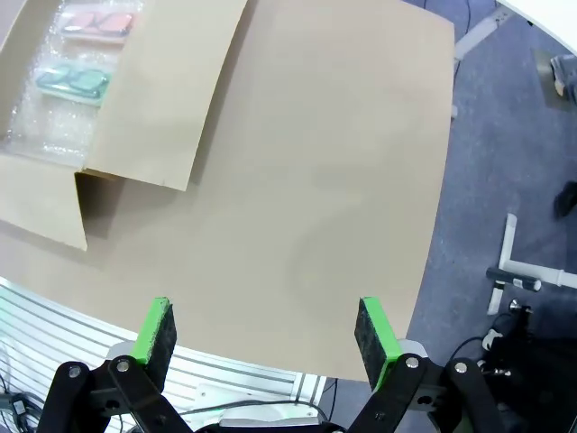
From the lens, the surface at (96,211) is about 410mm away.
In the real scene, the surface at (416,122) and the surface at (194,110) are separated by 309mm, point to point.
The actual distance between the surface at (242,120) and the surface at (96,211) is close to 245mm.
